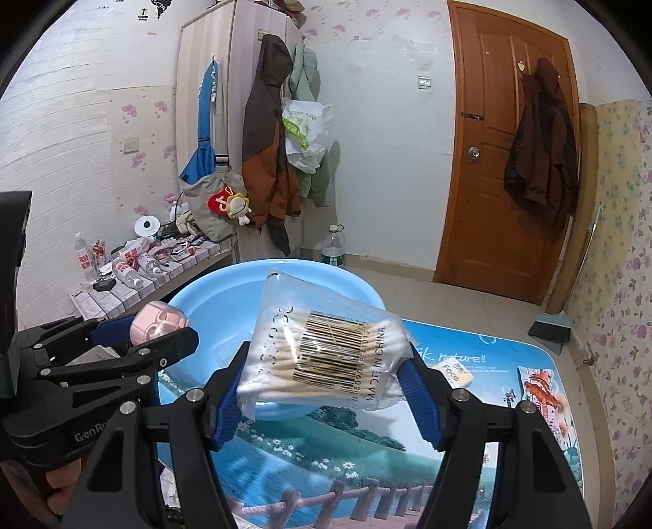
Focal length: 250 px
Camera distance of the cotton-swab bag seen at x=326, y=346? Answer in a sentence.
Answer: The range from the camera to the cotton-swab bag seen at x=326, y=346 is 9.6 centimetres.
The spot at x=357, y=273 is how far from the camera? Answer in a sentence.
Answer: The distance between the lens and the spot at x=357, y=273 is 168.4 centimetres.
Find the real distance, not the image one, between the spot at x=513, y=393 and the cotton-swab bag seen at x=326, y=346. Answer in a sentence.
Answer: A straight line from the spot at x=513, y=393 to the cotton-swab bag seen at x=326, y=346 would be 32.3 centimetres long.
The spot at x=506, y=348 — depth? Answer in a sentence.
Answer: The z-distance from the camera to the spot at x=506, y=348 is 32.4 centimetres.
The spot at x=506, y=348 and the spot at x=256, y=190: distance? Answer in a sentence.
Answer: As the crow flies, the spot at x=506, y=348 to the spot at x=256, y=190 is 104.1 centimetres.
